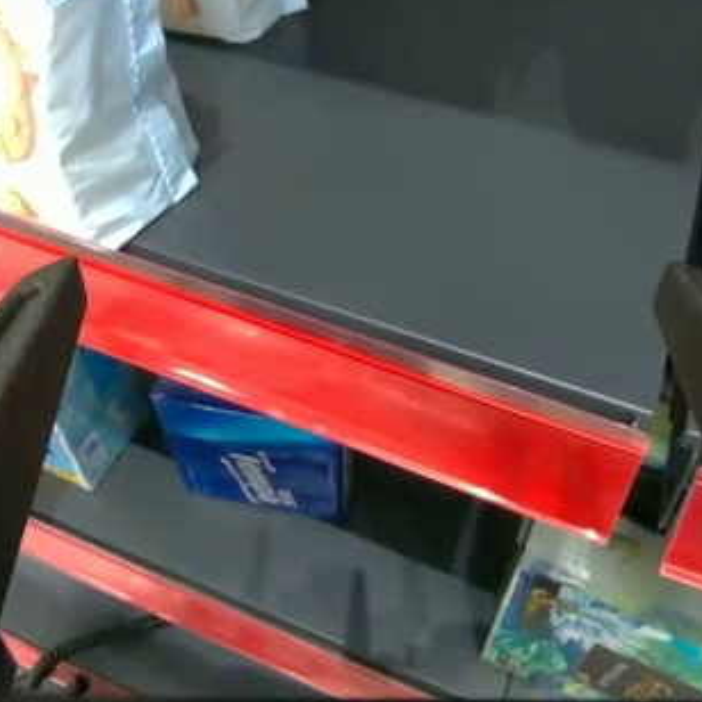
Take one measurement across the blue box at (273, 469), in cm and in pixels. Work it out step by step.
Actual size ≈ 15.5 cm
Edge pixels: (165, 430), (345, 496)
Size in pixels = √((345 - 165)² + (496 - 430)²) = 192 px
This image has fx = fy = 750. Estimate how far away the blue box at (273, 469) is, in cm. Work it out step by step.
Depth = focal length × actual size / size in pixels = 750 × 15.5 / 192 = 60.5 cm
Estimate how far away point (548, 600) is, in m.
0.439
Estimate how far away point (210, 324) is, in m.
0.279
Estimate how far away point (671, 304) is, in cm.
12.2
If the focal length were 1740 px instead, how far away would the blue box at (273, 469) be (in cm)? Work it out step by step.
Depth = focal length × actual size / size in pixels = 1740 × 15.5 / 192 = 140.5 cm
